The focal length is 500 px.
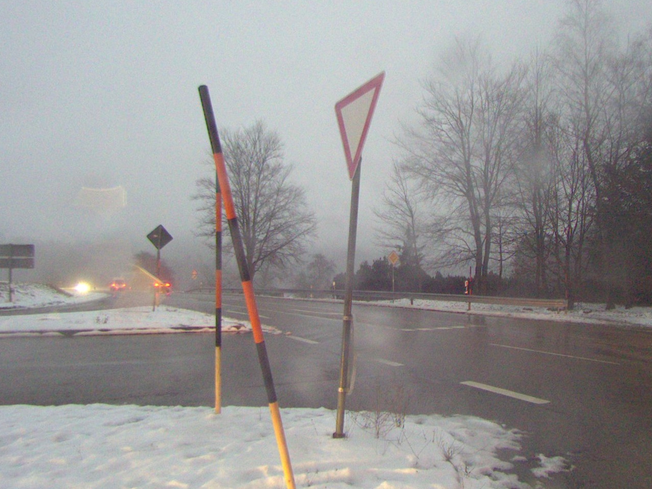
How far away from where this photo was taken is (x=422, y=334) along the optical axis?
12181mm

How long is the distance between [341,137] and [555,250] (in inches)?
881

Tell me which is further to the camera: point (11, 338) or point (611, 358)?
point (11, 338)

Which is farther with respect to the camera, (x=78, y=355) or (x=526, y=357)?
(x=526, y=357)

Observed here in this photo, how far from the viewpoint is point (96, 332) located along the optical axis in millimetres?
11628

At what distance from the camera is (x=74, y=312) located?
13.4 metres

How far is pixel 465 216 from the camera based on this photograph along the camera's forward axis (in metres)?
29.0

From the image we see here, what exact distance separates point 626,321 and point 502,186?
1258 centimetres

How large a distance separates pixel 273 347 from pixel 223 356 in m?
1.27

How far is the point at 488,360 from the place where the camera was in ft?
28.4

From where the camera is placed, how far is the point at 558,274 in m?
23.8

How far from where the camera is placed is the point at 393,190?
32949 millimetres

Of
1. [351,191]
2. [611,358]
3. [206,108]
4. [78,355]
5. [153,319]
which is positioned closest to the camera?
[206,108]

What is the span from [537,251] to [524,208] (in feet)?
8.18

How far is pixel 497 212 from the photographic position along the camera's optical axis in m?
31.3

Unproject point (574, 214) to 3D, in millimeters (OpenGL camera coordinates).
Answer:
(11815, 1372, -23278)

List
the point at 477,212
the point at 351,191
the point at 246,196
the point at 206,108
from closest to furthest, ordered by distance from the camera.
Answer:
the point at 206,108, the point at 351,191, the point at 477,212, the point at 246,196

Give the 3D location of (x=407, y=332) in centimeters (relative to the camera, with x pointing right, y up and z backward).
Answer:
(202, -208, -1217)

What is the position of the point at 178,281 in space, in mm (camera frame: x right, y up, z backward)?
(-18159, -4458, -63869)

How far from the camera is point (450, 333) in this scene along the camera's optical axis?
496 inches

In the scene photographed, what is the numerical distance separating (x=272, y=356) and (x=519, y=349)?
4.95 m

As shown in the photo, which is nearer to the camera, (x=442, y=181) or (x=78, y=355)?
(x=78, y=355)

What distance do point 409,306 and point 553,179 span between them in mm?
9092
